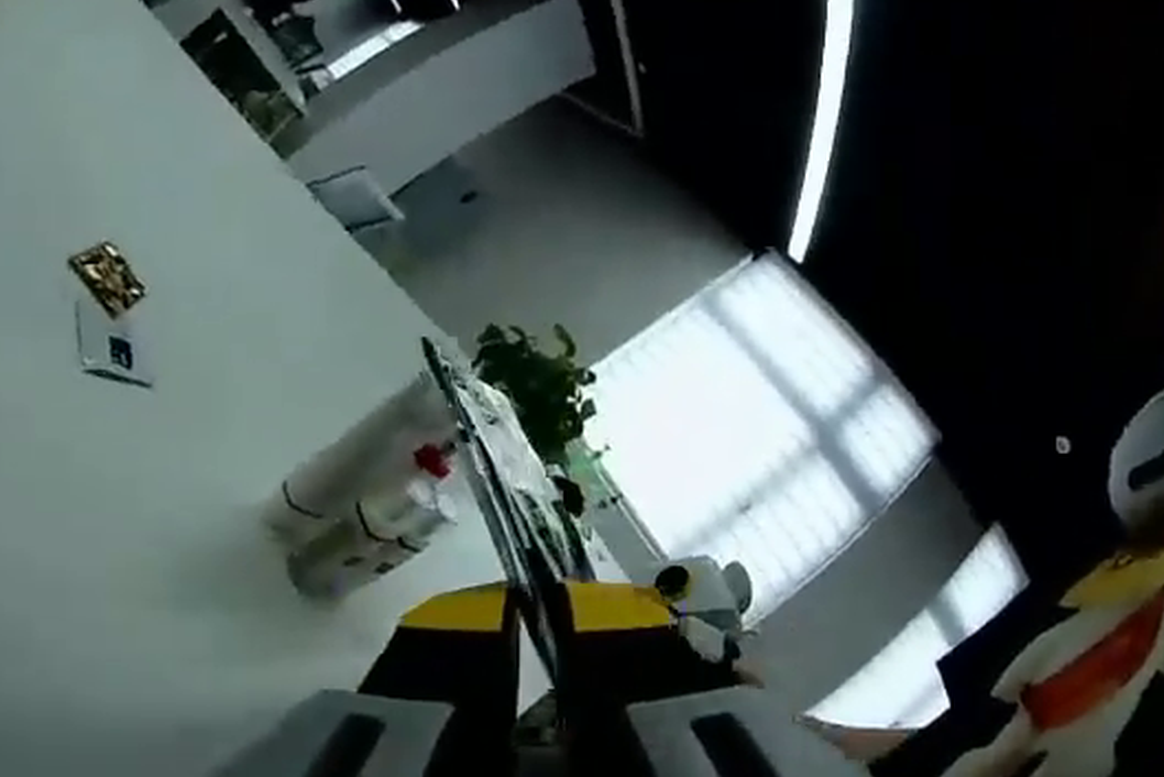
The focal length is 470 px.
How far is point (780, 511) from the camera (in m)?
2.27
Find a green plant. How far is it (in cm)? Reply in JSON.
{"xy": [540, 381], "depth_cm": 113.1}
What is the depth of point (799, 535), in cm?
219.0
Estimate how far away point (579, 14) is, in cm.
252.1
